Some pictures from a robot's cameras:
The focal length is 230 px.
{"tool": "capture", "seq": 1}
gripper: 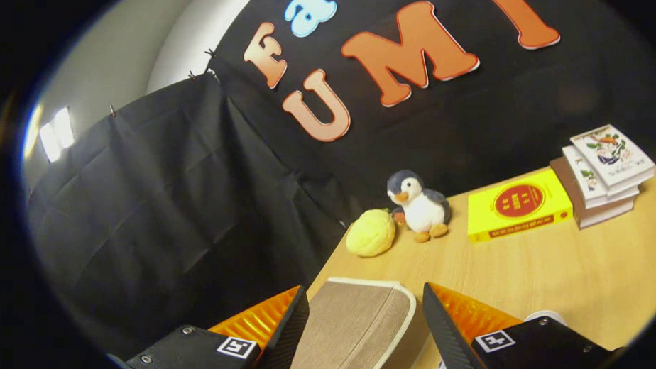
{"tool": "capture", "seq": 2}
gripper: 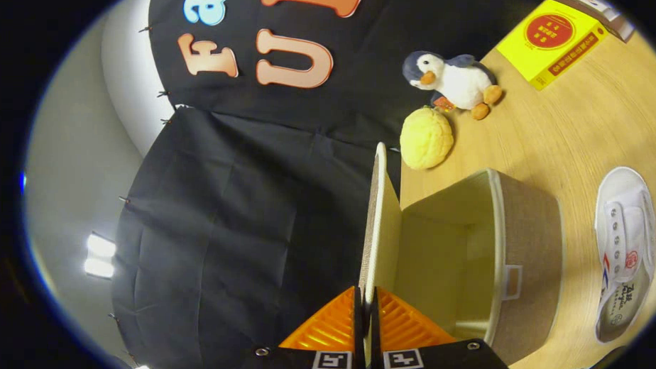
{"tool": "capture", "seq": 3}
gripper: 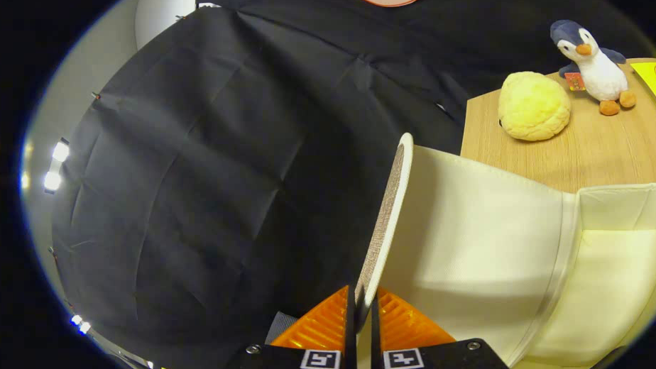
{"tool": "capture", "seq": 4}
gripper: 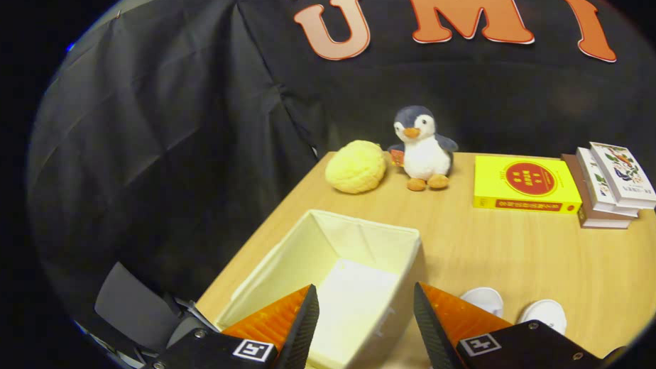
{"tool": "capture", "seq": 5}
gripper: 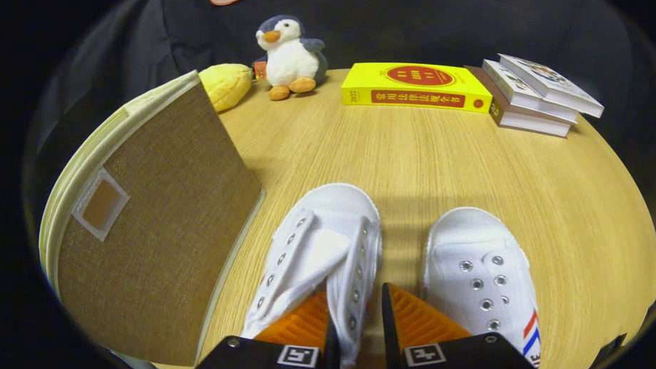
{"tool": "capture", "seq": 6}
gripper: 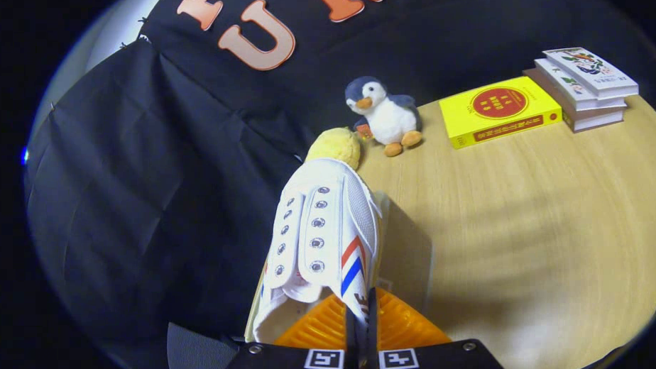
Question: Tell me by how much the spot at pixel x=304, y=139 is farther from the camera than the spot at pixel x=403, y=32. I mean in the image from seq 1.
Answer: 560 mm

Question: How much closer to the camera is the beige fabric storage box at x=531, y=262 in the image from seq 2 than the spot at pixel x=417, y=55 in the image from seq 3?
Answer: 523 mm

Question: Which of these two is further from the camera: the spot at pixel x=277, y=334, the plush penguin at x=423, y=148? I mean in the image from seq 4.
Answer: the plush penguin at x=423, y=148

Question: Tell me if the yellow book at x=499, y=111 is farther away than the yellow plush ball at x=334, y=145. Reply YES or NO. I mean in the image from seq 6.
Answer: NO

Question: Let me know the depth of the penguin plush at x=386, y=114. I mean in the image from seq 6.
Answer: 508 mm

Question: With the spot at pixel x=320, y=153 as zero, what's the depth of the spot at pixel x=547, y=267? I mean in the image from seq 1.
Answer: -828 mm

